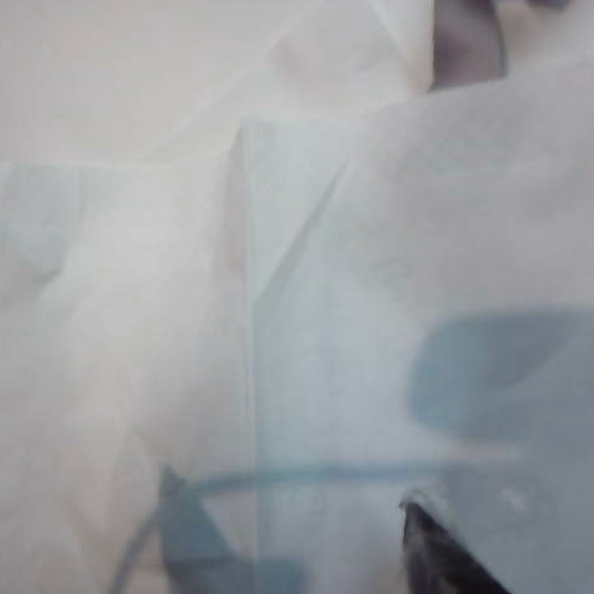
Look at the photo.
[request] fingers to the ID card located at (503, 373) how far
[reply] 78 millimetres
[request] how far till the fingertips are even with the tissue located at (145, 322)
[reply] 80 millimetres
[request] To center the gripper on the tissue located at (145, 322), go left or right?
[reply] left
